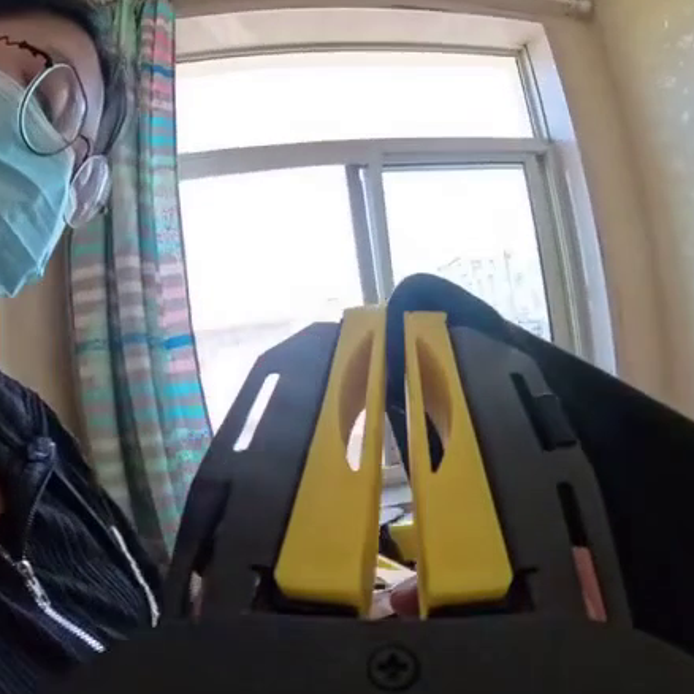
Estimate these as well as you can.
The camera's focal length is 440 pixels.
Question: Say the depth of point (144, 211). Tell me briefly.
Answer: Its depth is about 1.35 m.

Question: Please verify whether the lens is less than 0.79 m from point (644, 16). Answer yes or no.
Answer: no

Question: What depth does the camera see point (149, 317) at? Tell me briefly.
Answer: About 1.33 m.

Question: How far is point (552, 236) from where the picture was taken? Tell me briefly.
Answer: That's 1.67 m.

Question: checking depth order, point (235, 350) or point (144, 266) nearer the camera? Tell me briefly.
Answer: The closer one is point (144, 266).

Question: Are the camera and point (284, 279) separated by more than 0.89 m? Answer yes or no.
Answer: yes

